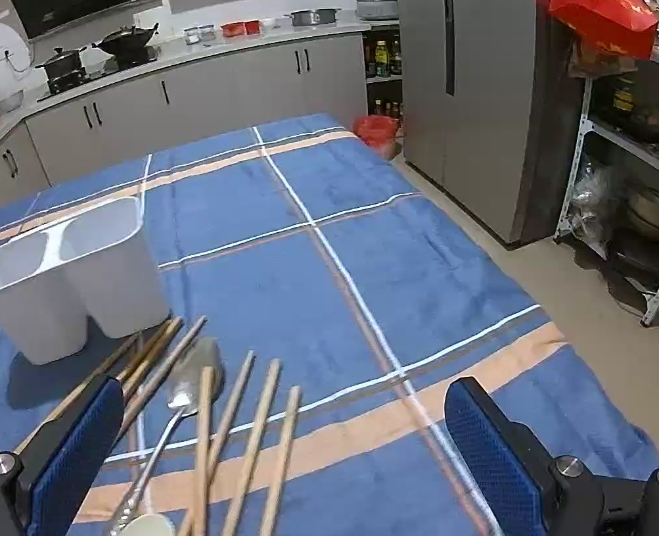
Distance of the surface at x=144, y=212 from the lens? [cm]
about 46.9 centimeters
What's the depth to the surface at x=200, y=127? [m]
about 2.058 meters
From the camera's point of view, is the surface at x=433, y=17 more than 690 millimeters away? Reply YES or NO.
YES
